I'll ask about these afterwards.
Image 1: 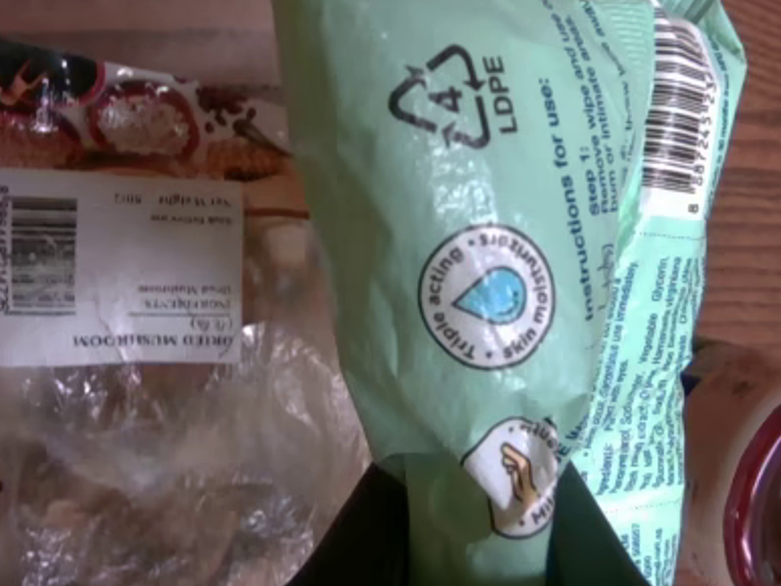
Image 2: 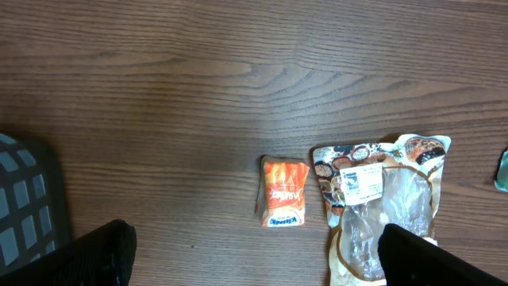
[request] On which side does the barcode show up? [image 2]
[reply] right
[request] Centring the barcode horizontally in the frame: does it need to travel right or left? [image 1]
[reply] right
